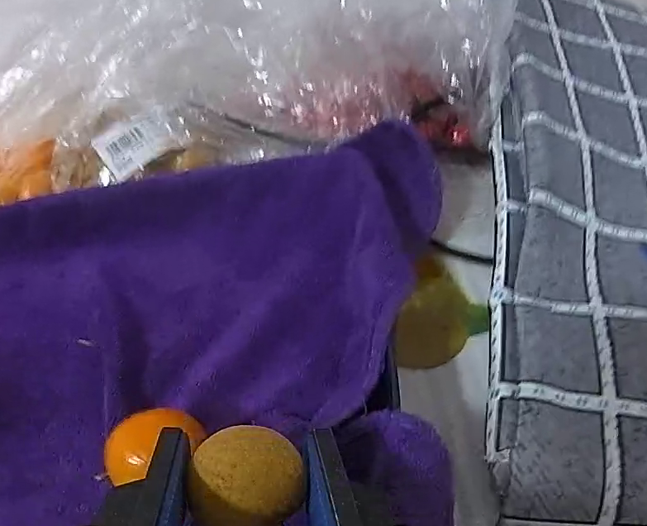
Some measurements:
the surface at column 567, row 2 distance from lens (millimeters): 260
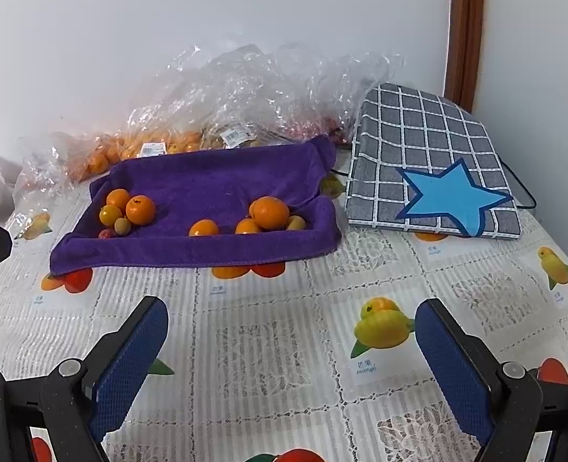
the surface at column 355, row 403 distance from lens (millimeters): 233
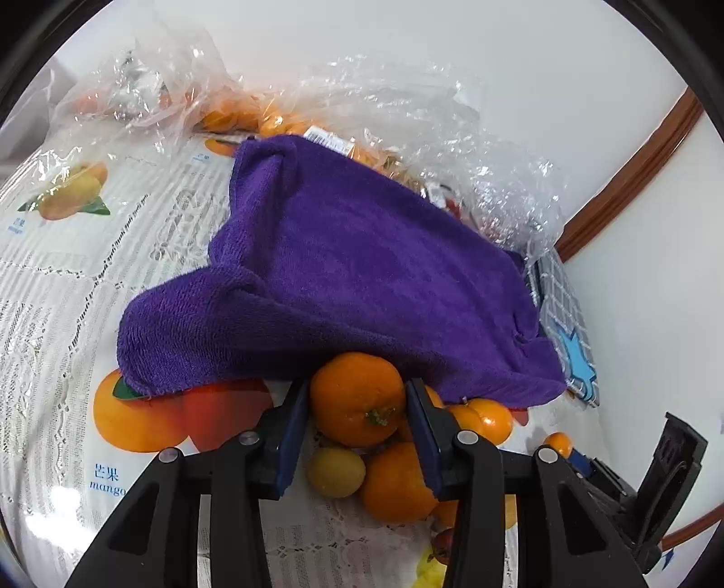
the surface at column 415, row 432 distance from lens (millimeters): 93
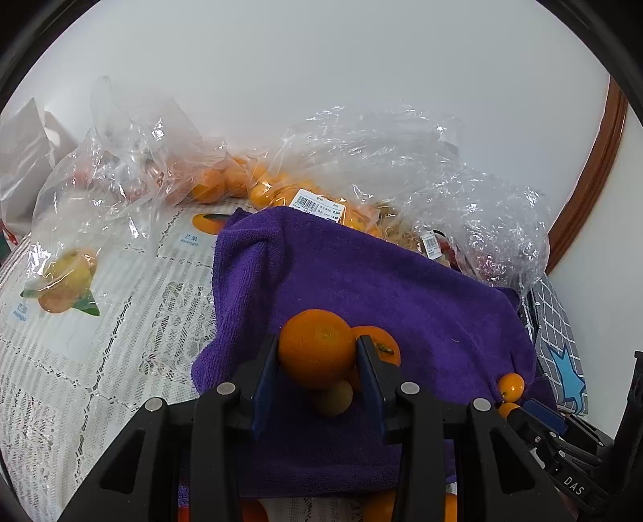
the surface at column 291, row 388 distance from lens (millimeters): 132
